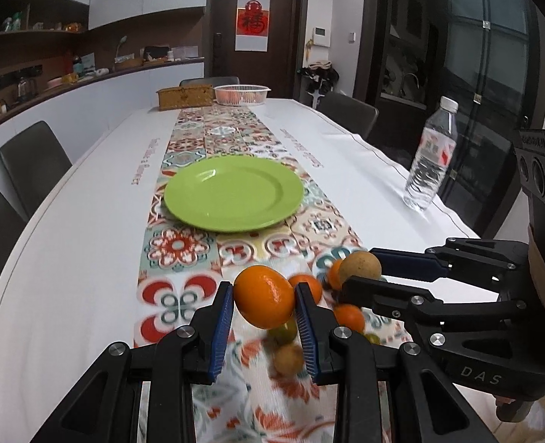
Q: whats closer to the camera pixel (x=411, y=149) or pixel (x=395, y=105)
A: Looks like pixel (x=395, y=105).
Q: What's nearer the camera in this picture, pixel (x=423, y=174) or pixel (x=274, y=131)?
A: It's pixel (x=423, y=174).
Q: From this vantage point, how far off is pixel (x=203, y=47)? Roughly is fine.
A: It's 1.6 m away.
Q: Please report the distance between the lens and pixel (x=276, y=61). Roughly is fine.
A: 2.0 m, roughly.
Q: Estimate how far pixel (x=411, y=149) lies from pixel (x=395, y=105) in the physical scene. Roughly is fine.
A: It comes to 0.6 m.
